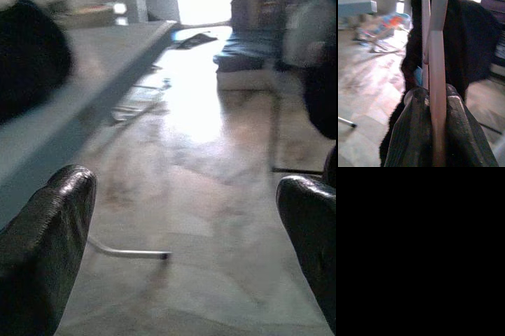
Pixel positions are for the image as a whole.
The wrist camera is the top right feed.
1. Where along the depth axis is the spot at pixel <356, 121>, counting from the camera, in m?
0.953
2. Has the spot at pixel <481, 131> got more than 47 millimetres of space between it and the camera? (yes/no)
Yes.
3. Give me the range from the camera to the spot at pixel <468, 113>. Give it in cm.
6.6
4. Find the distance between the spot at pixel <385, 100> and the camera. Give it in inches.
44.8
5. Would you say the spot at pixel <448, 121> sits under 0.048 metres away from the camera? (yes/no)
No.
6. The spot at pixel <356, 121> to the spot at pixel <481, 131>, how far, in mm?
1011
